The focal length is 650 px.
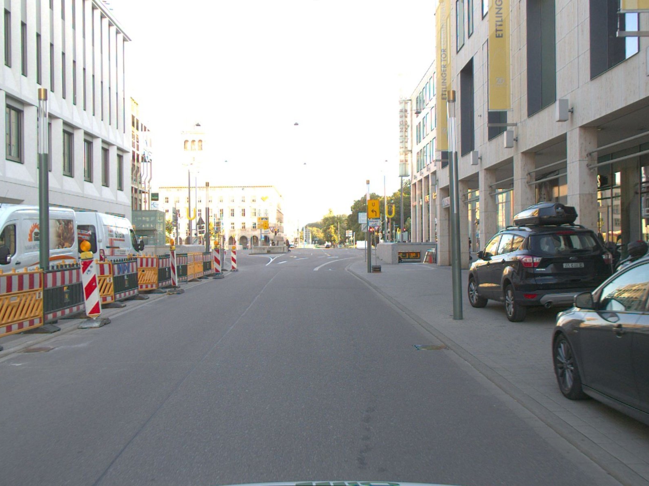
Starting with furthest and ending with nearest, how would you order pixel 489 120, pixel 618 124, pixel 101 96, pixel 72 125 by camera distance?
pixel 101 96, pixel 72 125, pixel 489 120, pixel 618 124

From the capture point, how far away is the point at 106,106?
33819mm

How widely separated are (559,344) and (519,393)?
25.1 inches

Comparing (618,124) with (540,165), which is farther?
(540,165)

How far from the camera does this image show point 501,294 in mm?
13091

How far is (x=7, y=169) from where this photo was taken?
2274cm

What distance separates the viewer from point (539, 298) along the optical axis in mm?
11615

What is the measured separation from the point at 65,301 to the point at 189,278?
12.2 m

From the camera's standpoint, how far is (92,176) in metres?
32.1

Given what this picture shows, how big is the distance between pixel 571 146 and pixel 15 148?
1934 centimetres

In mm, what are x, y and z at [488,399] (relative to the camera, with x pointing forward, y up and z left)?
(6860, -1550, -1704)

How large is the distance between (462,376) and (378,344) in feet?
8.02

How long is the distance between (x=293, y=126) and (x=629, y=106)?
1406 inches

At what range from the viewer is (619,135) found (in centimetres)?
1878

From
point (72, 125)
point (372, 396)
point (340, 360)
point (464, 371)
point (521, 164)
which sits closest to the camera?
point (372, 396)

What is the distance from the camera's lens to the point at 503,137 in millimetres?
24843

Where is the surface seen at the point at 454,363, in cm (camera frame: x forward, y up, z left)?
(878, -154, -173)

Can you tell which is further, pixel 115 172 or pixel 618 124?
pixel 115 172

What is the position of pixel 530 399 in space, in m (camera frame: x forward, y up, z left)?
(6.70, -1.51, -2.09)

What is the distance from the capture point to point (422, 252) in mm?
55396

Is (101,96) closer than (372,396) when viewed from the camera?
No

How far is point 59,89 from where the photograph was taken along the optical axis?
27.5 metres

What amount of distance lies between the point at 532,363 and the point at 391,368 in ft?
5.88
